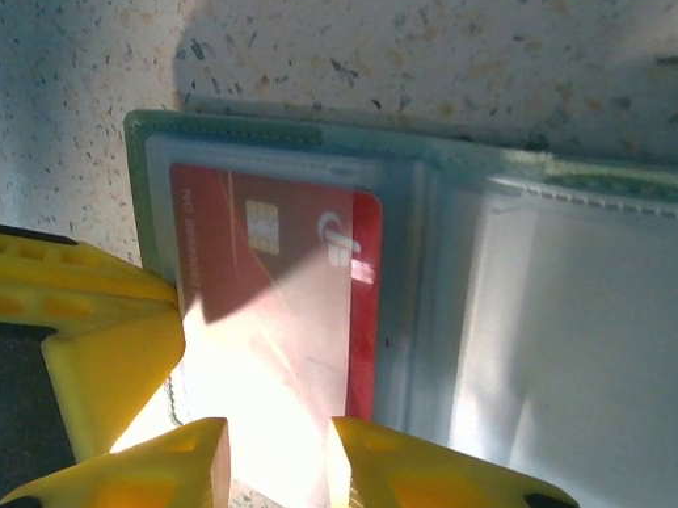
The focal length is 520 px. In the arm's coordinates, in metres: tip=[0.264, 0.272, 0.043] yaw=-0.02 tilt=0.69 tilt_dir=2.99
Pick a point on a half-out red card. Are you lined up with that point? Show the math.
Half-out red card: pixel (278, 256)
Spot straight below the gripper: (348, 381)
Offset right in the image ≈ -0.017 m
Offset up in the image ≈ 0.025 m
Image right, in the arm's axes = (cos(yaw), sin(yaw)) = (cos(-0.02), sin(-0.02)) = (1.000, -0.020)
Image up, in the arm's axes = (-sin(yaw), cos(yaw)) = (0.020, 1.000)
Move = offset right × image right + offset up × image up = -0.017 × (1.000, -0.020) + 0.025 × (0.020, 1.000) = (-0.017, 0.025) m
Target = tip + move = (0.264, 0.272) + (-0.017, 0.025) = (0.247, 0.297) m
Distance to move = √((-0.017)² + 0.025²) = 0.030 m
Lined up (within 0.02 m)? 0.030 ≥ 0.02, so no
